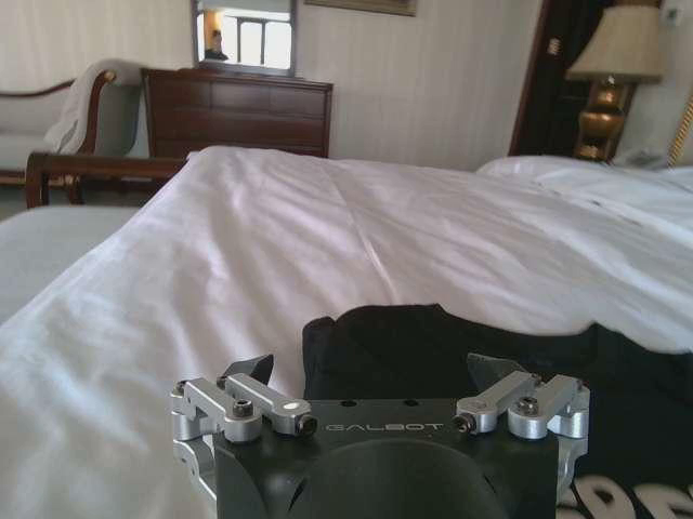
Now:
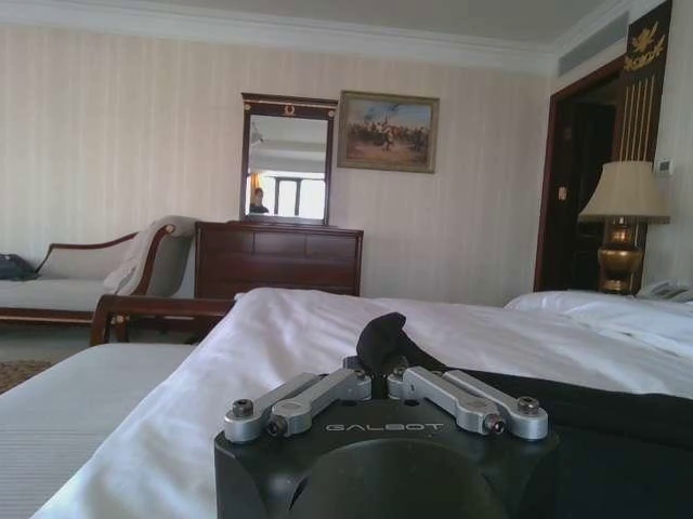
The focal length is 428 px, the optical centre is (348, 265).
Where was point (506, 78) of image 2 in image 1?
out of view
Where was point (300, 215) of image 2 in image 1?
[265, 64]
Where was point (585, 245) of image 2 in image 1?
[567, 107]
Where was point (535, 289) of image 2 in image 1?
[510, 152]
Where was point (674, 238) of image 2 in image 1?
[661, 101]
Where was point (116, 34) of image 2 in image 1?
out of view
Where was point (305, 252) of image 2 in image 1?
[269, 107]
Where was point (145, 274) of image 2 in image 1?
[89, 128]
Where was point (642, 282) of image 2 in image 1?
[618, 149]
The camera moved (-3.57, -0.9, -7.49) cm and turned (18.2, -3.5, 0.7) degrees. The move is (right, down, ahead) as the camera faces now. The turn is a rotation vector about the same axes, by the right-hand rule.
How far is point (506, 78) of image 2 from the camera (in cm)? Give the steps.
Match in image 1: out of view, so can't triangulate
Estimated depth ≈ 354.2 cm
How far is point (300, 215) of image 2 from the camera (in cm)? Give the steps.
Match in image 1: (265, 64)
Lens distortion: small
With the camera's turn undone = (265, 64) rotated by (-18.2, 3.5, -0.7) degrees = (297, 215)
Shift in x = 297 − 300 = -3 px, too small to triangulate
Estimated depth ≈ 343.4 cm
